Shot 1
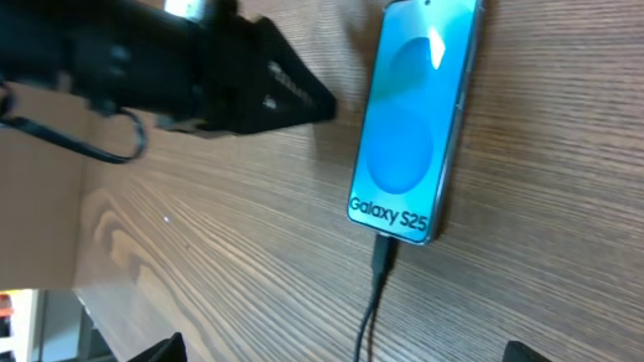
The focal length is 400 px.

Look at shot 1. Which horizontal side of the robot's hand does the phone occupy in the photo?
Right
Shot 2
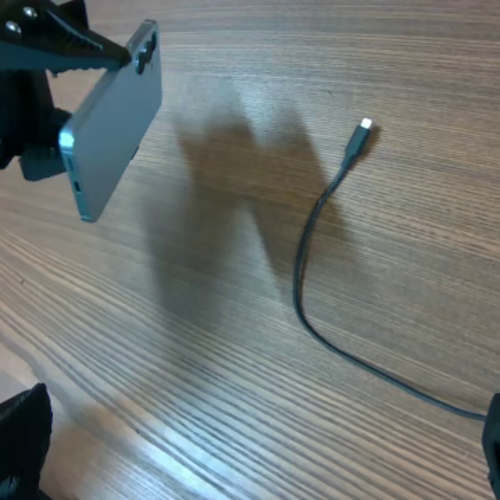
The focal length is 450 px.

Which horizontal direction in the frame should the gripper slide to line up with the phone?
Left
